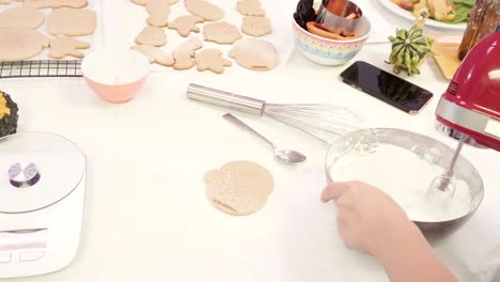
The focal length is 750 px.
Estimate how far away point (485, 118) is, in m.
0.895
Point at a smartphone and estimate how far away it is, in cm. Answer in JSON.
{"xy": [386, 87], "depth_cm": 126.0}
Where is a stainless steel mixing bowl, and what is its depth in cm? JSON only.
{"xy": [421, 150], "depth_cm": 107.4}
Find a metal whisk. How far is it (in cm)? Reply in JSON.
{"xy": [285, 113], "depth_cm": 117.0}
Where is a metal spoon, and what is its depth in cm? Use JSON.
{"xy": [277, 151], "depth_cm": 110.1}
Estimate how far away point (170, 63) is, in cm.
125.8
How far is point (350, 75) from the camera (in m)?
1.279
